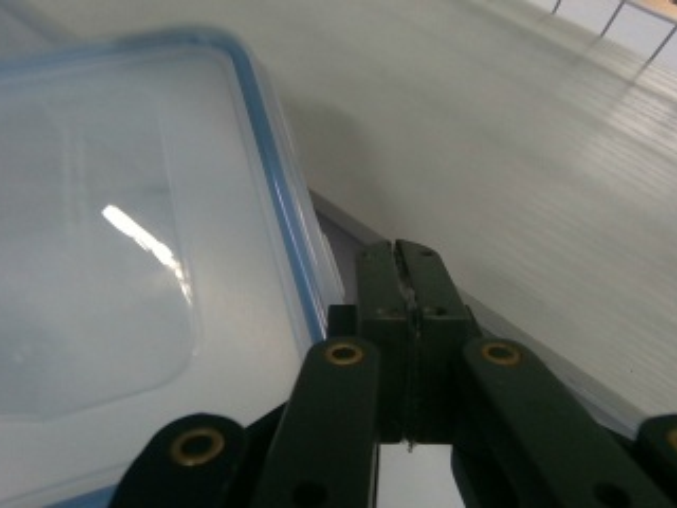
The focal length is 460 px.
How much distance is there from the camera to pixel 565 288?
0.521 ft

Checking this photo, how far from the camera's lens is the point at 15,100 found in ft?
0.674

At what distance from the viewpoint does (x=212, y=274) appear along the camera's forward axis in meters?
0.172

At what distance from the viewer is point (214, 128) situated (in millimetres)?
195

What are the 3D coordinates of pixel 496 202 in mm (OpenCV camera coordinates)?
(60, -20, 174)

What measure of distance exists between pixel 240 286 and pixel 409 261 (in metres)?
0.087

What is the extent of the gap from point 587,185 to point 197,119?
16.2cm

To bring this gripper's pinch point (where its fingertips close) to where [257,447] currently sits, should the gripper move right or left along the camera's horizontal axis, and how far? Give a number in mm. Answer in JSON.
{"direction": "left", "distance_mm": 24}

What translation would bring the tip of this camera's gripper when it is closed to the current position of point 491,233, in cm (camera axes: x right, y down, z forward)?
(4.4, -1.4, 5.6)

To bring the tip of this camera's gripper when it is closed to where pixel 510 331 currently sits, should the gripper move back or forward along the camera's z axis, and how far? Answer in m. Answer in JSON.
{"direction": "forward", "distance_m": 0.040}

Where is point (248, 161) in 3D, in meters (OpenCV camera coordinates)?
(-0.036, -0.037, 0.188)

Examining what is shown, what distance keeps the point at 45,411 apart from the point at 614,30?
0.939 ft

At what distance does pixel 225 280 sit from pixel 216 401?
43 mm

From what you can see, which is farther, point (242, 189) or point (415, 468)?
point (242, 189)

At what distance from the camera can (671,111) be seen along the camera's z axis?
195 millimetres

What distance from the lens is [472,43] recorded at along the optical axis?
21.1 cm

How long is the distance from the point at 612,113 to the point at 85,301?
0.225 meters

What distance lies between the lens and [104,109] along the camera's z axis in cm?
20.2

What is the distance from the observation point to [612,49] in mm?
210

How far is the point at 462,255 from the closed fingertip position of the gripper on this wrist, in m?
0.062

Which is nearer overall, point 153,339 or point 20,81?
point 153,339

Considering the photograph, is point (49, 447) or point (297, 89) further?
point (297, 89)

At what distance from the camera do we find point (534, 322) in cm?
15.4

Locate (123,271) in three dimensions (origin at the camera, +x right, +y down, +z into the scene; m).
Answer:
(-0.079, 0.007, 0.173)

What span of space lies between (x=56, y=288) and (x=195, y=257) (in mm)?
51
